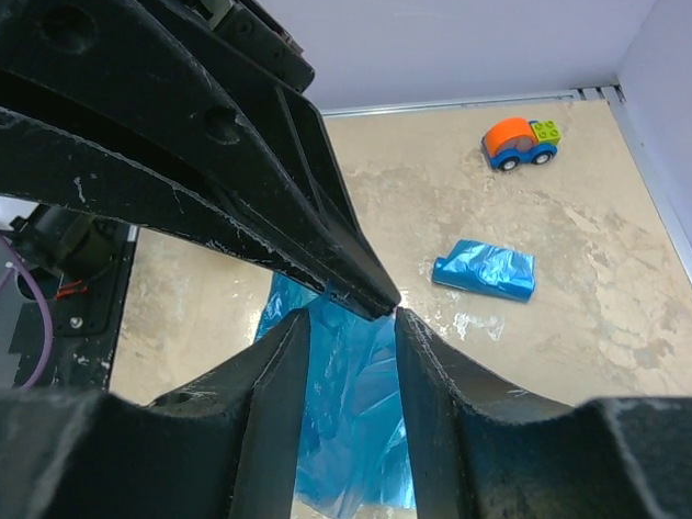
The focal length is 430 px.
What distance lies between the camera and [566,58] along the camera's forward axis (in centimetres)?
66.8

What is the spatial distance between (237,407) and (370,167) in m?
0.58

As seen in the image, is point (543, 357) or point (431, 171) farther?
point (431, 171)

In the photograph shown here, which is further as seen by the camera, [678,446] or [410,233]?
[410,233]

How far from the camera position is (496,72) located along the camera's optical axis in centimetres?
68.5

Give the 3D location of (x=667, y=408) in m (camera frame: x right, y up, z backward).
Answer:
(0.025, -0.012, -0.032)

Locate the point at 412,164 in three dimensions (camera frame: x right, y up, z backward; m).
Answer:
(0.097, 0.138, -0.624)

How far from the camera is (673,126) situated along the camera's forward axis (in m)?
0.57

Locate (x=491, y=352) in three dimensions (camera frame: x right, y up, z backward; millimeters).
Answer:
(167, -107, -488)

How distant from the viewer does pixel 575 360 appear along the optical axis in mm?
477

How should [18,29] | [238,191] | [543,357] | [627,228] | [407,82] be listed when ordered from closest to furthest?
[18,29], [238,191], [543,357], [627,228], [407,82]

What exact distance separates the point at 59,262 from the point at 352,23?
1.600ft

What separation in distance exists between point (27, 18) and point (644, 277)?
61.6cm

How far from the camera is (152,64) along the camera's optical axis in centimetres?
8.2

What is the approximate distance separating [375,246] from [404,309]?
428mm

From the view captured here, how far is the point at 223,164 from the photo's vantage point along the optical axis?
0.10 m

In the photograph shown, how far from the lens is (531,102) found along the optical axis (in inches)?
26.71

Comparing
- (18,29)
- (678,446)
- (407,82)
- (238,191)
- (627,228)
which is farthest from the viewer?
(407,82)

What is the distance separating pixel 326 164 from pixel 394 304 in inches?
2.15

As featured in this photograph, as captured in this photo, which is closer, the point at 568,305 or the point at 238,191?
the point at 238,191

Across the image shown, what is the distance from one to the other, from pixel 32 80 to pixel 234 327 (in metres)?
0.47

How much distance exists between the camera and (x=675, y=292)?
1.660 feet

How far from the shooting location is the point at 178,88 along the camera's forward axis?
0.287ft
